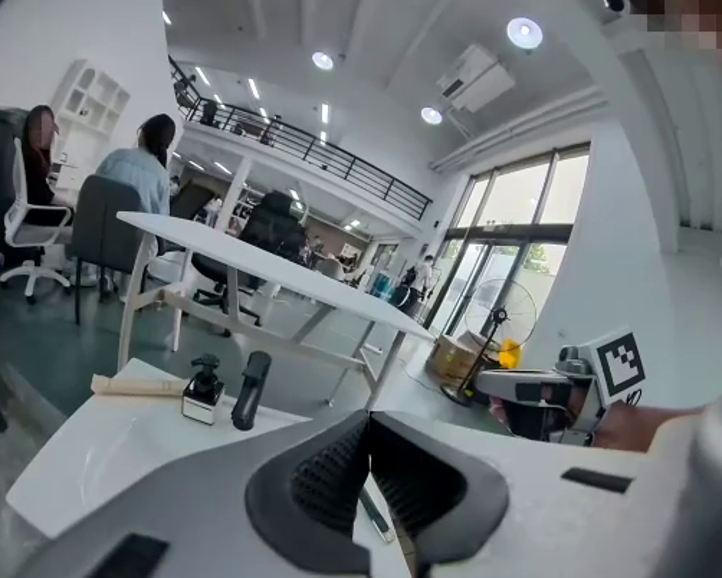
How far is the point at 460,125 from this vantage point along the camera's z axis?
4.26m

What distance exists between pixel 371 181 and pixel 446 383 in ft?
16.93

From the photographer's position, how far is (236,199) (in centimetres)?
484.8

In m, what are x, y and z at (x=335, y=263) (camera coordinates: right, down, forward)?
(-0.355, -0.359, 3.058)

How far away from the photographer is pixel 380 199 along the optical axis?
215.96 inches

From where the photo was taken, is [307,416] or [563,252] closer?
[307,416]

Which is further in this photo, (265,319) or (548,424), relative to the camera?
(265,319)

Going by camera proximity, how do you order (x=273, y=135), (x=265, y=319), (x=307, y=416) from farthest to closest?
(x=273, y=135) → (x=265, y=319) → (x=307, y=416)

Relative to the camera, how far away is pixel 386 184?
5.64m

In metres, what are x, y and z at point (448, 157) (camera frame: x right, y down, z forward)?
(2.252, -3.491, 5.068)

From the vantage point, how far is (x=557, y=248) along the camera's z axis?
249.5cm

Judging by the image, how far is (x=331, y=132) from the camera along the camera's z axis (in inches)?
199.77

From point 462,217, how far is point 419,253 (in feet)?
4.64

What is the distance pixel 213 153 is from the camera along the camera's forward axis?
14.906 feet

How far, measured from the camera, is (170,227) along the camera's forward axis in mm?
566

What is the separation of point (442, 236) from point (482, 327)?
2.78 meters

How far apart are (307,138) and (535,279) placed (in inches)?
236.80

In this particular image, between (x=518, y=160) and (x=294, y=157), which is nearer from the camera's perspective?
(x=518, y=160)

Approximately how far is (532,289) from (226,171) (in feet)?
23.52

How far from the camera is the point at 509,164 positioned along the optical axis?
3.88 m

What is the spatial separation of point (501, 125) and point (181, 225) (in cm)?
531.4

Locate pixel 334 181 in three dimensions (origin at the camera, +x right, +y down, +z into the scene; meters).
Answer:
(-0.667, -2.700, 5.198)

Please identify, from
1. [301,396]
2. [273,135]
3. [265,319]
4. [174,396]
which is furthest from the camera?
[273,135]
